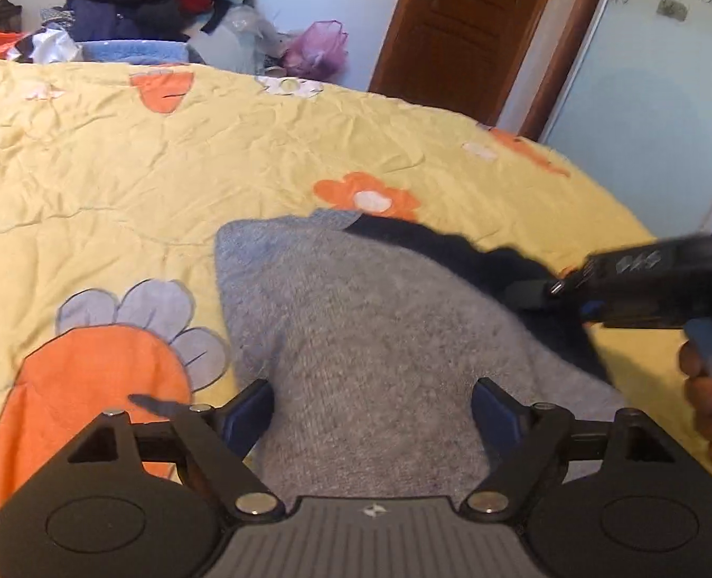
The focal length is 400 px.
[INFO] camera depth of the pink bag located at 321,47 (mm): 1682
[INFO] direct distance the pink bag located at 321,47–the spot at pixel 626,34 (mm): 1381
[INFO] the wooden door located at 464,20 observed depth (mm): 1909
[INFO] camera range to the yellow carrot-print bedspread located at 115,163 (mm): 278
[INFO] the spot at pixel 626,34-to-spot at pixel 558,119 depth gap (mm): 360
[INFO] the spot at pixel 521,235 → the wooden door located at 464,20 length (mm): 2249
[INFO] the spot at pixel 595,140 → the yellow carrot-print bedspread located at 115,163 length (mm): 1302
